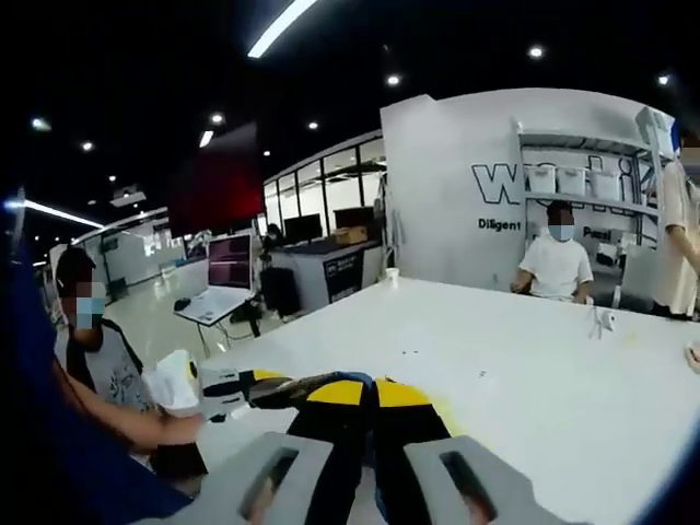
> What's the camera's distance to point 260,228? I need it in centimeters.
610.4
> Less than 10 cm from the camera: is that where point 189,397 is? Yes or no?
No
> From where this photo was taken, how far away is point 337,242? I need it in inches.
111.5
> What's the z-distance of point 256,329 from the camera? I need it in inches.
40.3
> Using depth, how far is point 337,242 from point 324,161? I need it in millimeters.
2558
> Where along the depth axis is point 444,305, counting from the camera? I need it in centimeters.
90.1
